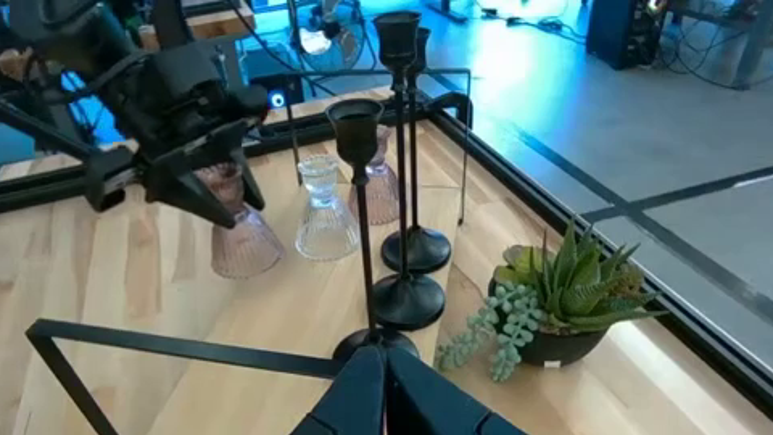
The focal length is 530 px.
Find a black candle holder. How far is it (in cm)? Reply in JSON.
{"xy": [353, 115], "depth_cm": 36.3}
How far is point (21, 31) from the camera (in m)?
0.362
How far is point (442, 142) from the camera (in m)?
0.811
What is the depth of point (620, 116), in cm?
271.3
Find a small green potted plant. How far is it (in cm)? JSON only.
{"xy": [564, 292], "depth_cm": 39.3}
